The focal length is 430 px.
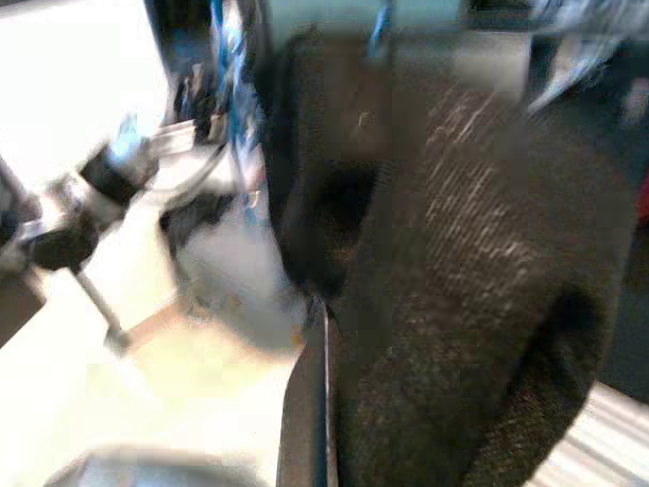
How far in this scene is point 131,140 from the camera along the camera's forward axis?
38.8 centimetres

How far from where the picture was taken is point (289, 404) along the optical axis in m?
0.076

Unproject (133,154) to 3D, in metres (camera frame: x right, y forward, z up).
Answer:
(-0.177, 0.393, 0.082)

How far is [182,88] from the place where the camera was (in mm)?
350

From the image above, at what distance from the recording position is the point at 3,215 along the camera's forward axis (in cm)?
39.3

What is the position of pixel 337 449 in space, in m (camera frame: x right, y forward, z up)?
(0.002, 0.065, -0.031)

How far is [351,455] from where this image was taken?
0.210ft

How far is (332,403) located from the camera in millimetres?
70

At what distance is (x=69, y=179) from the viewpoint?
1.326 feet

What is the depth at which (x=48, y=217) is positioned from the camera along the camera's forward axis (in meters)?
0.393

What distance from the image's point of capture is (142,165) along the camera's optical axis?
0.402 meters

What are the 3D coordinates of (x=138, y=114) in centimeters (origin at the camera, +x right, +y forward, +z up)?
(-16.7, 38.2, 11.6)
